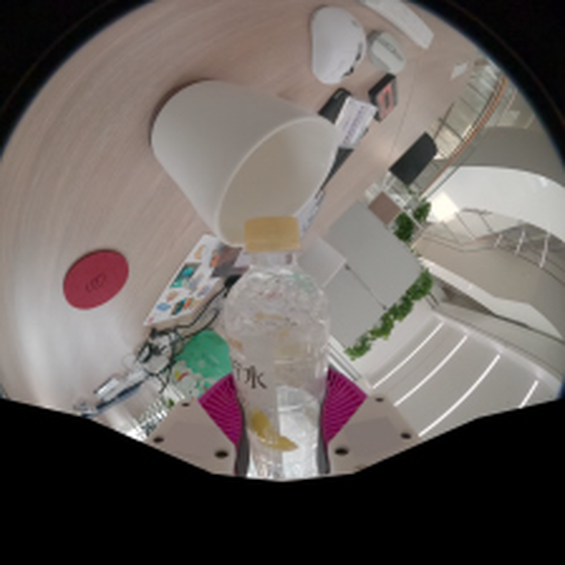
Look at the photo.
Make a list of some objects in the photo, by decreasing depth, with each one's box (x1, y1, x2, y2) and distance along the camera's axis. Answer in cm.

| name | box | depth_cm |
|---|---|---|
| green plant | [393, 212, 416, 242] | 276.9 |
| green plant | [414, 202, 431, 224] | 259.5 |
| green round object | [174, 330, 232, 393] | 62.5 |
| white cup | [151, 81, 338, 247] | 7.5 |

